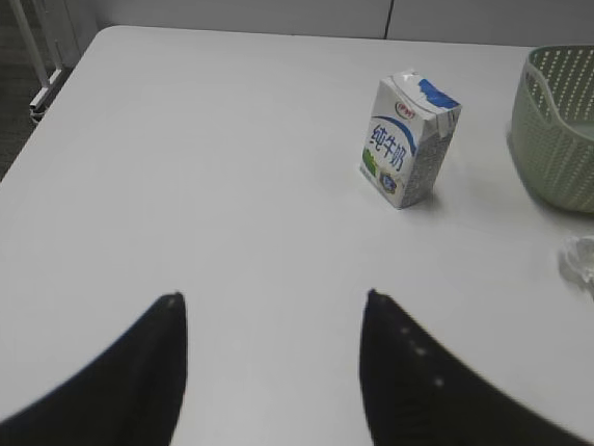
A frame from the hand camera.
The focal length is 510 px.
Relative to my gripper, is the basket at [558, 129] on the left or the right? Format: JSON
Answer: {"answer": "right"}
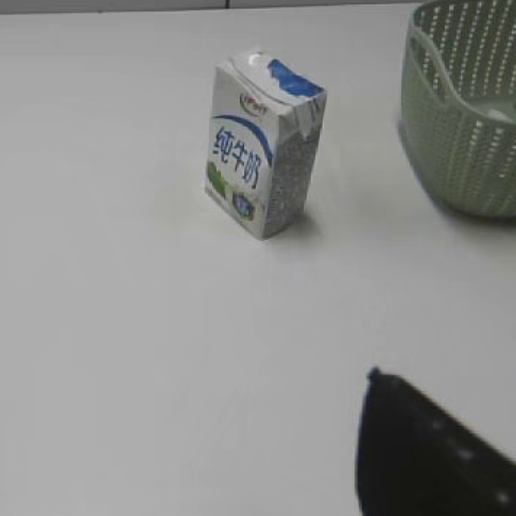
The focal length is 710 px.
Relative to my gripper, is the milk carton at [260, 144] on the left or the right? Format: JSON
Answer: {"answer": "right"}
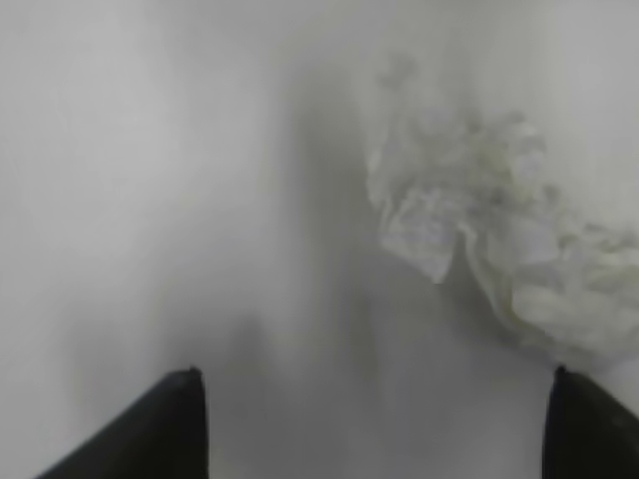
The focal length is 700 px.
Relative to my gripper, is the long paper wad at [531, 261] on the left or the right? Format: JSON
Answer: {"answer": "right"}
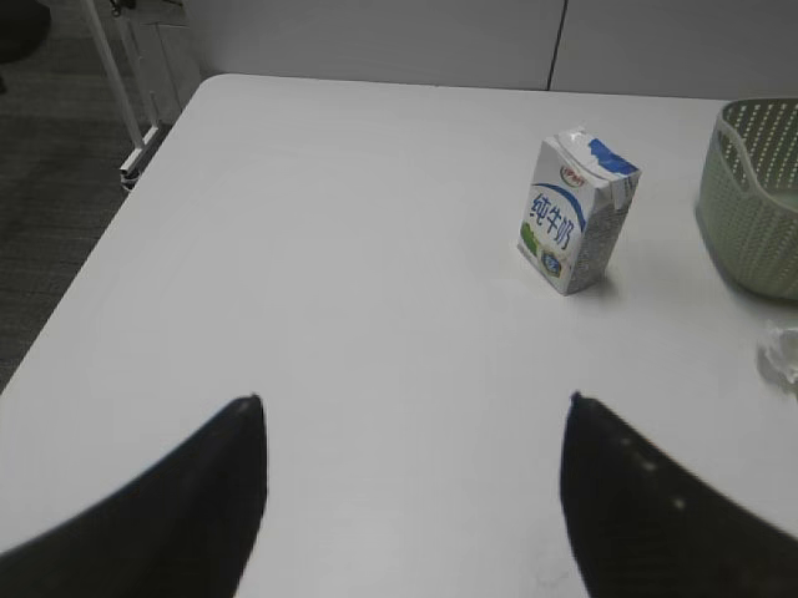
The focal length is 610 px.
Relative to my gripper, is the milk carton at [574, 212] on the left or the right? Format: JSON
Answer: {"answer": "right"}
